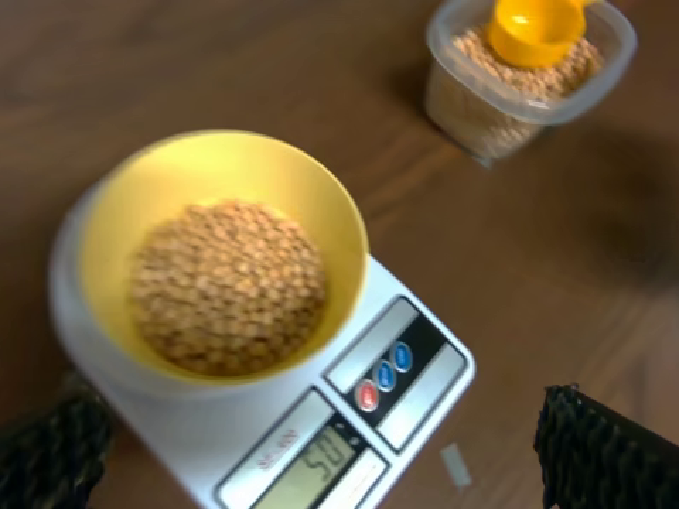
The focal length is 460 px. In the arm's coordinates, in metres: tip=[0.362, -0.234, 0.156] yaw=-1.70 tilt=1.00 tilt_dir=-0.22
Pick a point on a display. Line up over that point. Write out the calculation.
Display: at (317, 467)
Spot straight below the gripper: (280, 475)
Offset right in the image ~ 0.018 m
Offset up in the image ~ 0.004 m
Image right, in the arm's axes = (cos(yaw), sin(yaw)) = (cos(-1.70), sin(-1.70)) = (-0.129, -0.992)
Image up, in the arm's axes = (-sin(yaw), cos(yaw)) = (0.992, -0.129)
Move = offset right * image right + offset up * image up = 0.018 * (-0.129, -0.992) + 0.004 * (0.992, -0.129) = (0.002, -0.018) m
Target = tip + move = (0.362, -0.234) + (0.002, -0.018) = (0.364, -0.252) m
Length of the move = sqrt(0.002**2 + (-0.018)**2) = 0.018 m
Lined up before the move (within 0.02 m)? 0.018 < 0.02, so yes
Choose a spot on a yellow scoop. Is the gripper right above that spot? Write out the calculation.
Yellow scoop: at (538, 27)
Spot straight below the gripper: (280, 475)
Offset right in the image ~ 0.173 m
Offset up in the image ~ 0.308 m
Image right, in the arm's axes = (cos(yaw), sin(yaw)) = (cos(-1.70), sin(-1.70)) = (-0.129, -0.992)
Image up, in the arm's axes = (-sin(yaw), cos(yaw)) = (0.992, -0.129)
Move = offset right * image right + offset up * image up = 0.173 * (-0.129, -0.992) + 0.308 * (0.992, -0.129) = (0.283, -0.211) m
Target = tip + move = (0.362, -0.234) + (0.283, -0.211) = (0.645, -0.445) m
Length of the move = sqrt(0.283**2 + (-0.211)**2) = 0.353 m
Lined up (within 0.02 m)? 0.353 >= 0.02, so no
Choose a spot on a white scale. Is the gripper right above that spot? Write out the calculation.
White scale: at (307, 439)
Spot straight below the gripper: (280, 475)
Offset right in the image ~ 0.012 m
Offset up in the image ~ 0.016 m
Image right, in the arm's axes = (cos(yaw), sin(yaw)) = (cos(-1.70), sin(-1.70)) = (-0.129, -0.992)
Image up, in the arm's axes = (-sin(yaw), cos(yaw)) = (0.992, -0.129)
Move = offset right * image right + offset up * image up = 0.012 * (-0.129, -0.992) + 0.016 * (0.992, -0.129) = (0.014, -0.014) m
Target = tip + move = (0.362, -0.234) + (0.014, -0.014) = (0.376, -0.248) m
Length of the move = sqrt(0.014**2 + (-0.014)**2) = 0.01980 m
Lined up (within 0.02 m)? 0.01980 < 0.02, so yes
